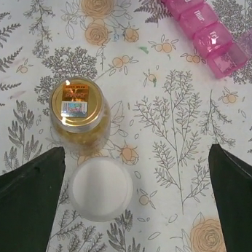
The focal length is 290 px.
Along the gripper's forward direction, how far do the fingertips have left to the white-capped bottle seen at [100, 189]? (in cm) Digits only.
0.8
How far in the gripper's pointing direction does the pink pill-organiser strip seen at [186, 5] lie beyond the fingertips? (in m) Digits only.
0.226
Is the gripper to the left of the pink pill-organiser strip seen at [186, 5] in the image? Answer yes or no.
yes
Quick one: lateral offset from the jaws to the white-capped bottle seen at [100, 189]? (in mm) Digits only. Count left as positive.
26
